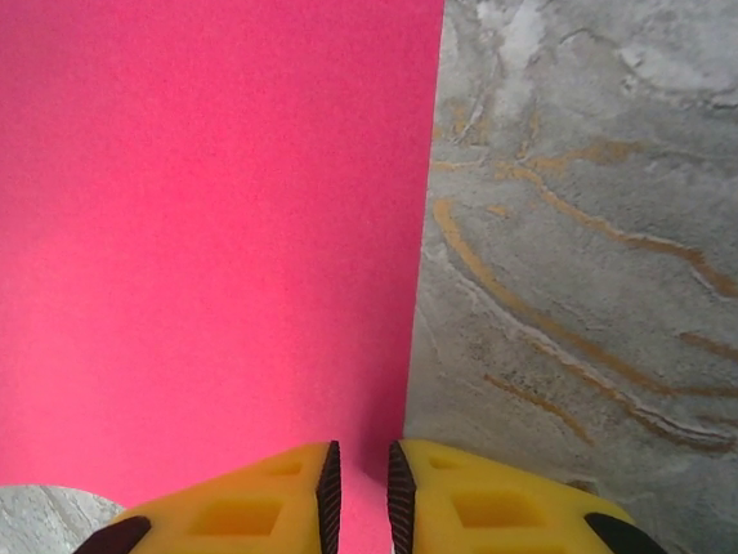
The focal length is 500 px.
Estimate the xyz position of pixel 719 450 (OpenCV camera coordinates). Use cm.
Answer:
(4.7, 2.3, 6.8)

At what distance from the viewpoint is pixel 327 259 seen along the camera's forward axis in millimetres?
94

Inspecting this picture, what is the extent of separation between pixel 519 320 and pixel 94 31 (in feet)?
0.359

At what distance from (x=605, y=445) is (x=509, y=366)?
0.058ft

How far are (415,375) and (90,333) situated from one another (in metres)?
0.094

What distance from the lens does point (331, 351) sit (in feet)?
0.318

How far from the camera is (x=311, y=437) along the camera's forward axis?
104 millimetres

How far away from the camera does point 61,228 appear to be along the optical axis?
0.426ft

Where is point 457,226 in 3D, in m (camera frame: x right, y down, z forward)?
(0.014, -0.008, 0.081)

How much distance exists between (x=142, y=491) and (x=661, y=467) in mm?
129

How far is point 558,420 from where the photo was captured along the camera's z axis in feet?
0.256

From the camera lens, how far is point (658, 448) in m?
0.072

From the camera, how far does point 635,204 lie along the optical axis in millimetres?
68

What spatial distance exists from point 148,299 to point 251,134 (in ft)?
0.165

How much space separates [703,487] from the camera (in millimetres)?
69

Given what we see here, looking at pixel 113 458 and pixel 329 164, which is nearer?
pixel 329 164

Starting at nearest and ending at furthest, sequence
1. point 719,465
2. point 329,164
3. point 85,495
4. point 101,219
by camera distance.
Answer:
point 719,465 → point 329,164 → point 101,219 → point 85,495

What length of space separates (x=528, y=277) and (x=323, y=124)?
44 millimetres

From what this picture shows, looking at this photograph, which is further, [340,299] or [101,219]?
[101,219]

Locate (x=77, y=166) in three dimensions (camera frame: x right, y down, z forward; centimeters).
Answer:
(-7.2, -2.7, 12.2)

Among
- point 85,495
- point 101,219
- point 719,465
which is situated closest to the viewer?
point 719,465

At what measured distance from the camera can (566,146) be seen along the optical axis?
0.233ft

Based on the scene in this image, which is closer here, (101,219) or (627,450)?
(627,450)
